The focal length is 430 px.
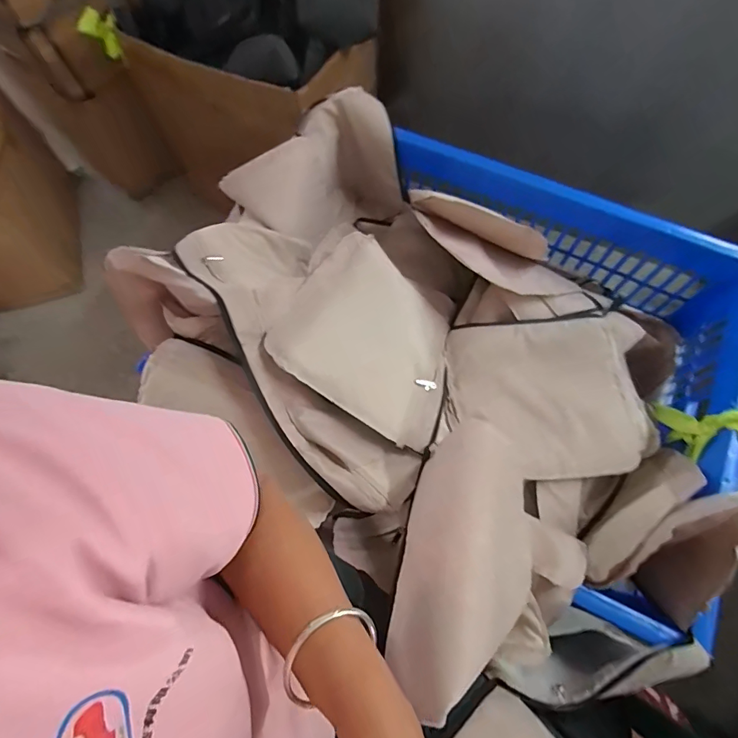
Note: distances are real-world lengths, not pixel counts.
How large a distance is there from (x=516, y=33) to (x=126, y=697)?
140.5 centimetres

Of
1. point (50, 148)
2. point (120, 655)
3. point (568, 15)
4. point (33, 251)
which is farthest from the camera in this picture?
point (50, 148)

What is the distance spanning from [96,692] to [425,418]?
1.576 ft

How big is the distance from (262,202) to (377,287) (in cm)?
26.3

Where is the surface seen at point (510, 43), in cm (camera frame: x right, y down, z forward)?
(36.0, -82.6, 109.0)

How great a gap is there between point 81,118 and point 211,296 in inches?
41.02

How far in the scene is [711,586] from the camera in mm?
501

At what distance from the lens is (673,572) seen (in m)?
0.525

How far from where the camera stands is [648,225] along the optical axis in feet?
2.442

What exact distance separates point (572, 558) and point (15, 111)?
1679mm

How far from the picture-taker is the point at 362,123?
32.50 inches

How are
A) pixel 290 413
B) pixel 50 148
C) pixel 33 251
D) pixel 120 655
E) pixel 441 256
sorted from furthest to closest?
pixel 50 148, pixel 33 251, pixel 441 256, pixel 290 413, pixel 120 655

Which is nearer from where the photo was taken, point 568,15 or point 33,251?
point 568,15

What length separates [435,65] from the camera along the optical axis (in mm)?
1212

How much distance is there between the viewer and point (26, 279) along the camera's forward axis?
3.707ft

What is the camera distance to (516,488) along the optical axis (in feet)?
1.810

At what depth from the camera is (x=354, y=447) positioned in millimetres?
548

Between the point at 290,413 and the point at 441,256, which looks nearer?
the point at 290,413

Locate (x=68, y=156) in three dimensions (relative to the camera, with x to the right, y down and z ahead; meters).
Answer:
(-0.924, -0.653, 1.319)

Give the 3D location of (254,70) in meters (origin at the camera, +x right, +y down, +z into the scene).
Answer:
(-0.230, -0.601, 0.864)

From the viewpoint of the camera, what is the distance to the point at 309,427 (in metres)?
0.547

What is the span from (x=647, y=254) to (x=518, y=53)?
70.2 cm

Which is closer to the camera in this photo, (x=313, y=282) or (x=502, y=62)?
(x=313, y=282)
